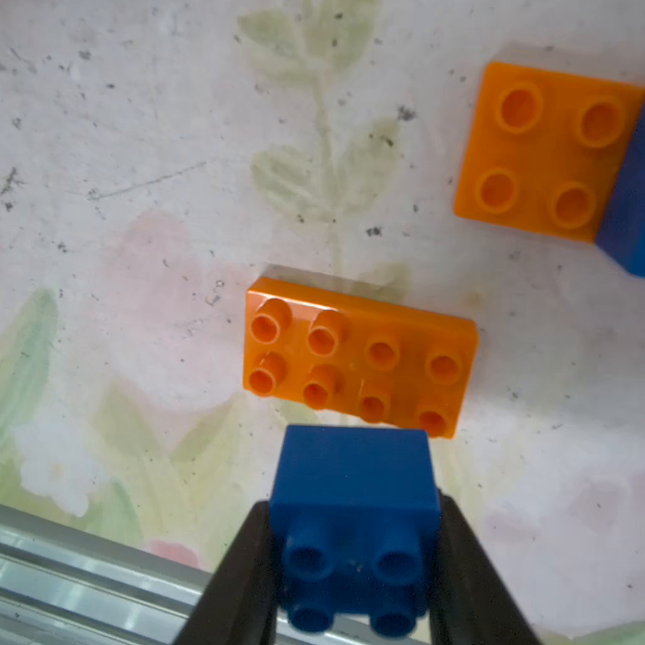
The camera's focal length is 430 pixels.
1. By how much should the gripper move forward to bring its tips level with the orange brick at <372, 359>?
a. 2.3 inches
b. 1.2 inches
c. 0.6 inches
b. 1.2 inches
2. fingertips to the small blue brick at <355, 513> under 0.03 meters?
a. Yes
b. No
a. Yes
